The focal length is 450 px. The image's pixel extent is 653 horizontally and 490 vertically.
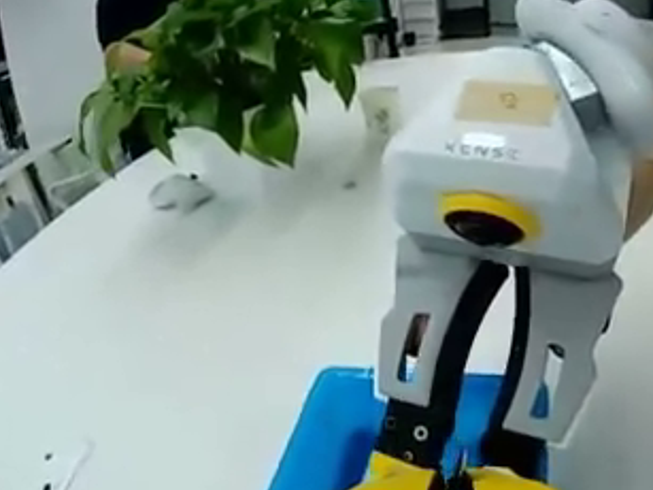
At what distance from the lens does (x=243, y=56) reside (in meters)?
0.423

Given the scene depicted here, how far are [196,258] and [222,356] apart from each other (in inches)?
7.49

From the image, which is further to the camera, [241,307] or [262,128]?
[262,128]

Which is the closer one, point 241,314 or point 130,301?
point 241,314

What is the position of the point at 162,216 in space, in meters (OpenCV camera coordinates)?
(-0.261, -0.046, 0.676)

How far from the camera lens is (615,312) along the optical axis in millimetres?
279

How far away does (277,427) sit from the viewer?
279 millimetres

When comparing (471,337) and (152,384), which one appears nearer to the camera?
(471,337)

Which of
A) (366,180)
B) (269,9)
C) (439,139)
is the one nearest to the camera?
(439,139)

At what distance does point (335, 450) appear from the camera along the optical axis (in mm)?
231

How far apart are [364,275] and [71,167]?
8.925ft

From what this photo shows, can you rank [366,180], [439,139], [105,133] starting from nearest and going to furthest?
[439,139] → [105,133] → [366,180]

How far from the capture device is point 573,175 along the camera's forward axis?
0.093 meters

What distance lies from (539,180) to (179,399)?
0.312 metres

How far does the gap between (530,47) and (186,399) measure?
0.320 metres

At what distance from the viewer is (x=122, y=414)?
323mm

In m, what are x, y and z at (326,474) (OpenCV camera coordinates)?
(-0.006, 0.121, 0.219)

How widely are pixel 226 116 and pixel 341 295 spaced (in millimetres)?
240

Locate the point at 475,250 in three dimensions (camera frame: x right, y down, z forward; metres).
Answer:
(0.051, 0.002, 0.150)

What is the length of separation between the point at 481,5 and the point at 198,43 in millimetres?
5857

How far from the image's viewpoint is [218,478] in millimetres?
253

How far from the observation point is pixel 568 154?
0.093 metres

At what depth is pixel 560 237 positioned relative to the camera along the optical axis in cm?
11.1
